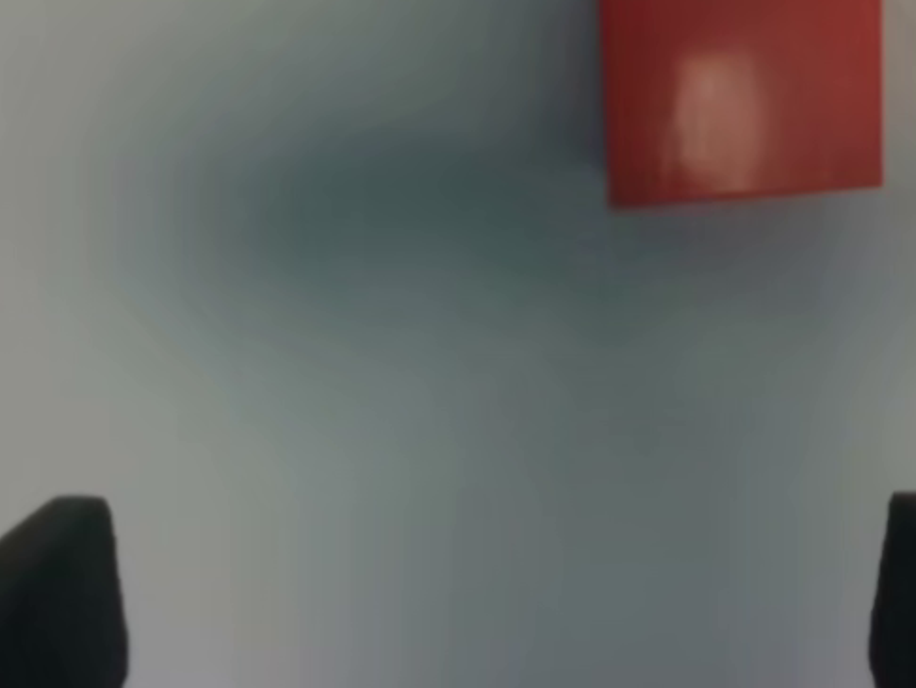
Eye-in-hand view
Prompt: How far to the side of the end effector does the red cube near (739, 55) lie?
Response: Right by 3.5 centimeters

